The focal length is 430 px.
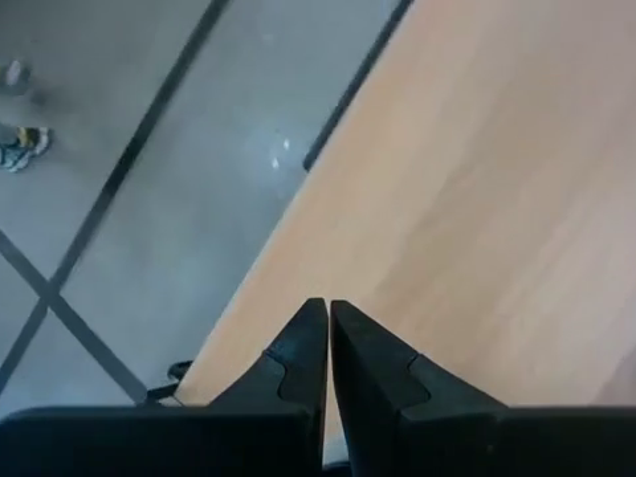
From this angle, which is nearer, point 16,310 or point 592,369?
point 592,369

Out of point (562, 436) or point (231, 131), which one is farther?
point (231, 131)

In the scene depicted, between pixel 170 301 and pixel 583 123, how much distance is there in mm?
1367

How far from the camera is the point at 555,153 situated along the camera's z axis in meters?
0.24

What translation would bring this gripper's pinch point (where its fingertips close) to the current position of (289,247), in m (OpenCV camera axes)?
(-0.021, -0.015, 0.165)

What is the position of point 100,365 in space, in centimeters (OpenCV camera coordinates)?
(-78.5, 45.5, 147.9)

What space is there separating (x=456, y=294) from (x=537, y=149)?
0.09 meters

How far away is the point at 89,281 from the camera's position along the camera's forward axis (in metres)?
1.54

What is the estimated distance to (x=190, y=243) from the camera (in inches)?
55.86

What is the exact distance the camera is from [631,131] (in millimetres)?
227

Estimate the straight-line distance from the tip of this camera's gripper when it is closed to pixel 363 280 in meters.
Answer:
0.15

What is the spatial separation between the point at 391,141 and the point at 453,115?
0.04 meters

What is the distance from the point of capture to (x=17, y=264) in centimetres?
167.4

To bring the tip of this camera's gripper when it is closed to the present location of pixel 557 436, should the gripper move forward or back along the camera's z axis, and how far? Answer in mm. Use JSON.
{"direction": "back", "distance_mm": 74}

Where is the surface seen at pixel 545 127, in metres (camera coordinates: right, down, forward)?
(0.122, -0.060, 0.240)

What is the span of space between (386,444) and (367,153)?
0.22 meters

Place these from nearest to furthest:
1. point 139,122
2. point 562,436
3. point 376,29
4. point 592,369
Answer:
point 562,436
point 592,369
point 376,29
point 139,122

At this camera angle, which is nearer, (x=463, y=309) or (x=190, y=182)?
(x=463, y=309)

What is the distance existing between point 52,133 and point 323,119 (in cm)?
118.1

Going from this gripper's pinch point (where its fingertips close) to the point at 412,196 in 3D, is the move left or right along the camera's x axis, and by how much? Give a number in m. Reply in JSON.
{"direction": "right", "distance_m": 0.052}

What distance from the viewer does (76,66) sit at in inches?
67.26

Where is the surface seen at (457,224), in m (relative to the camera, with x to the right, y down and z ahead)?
(0.078, -0.008, 0.247)

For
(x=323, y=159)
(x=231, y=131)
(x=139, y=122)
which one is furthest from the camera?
(x=139, y=122)

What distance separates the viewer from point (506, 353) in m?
0.23

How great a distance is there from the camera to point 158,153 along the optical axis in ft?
4.97

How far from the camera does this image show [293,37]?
140.7 cm

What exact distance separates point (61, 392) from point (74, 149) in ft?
3.10
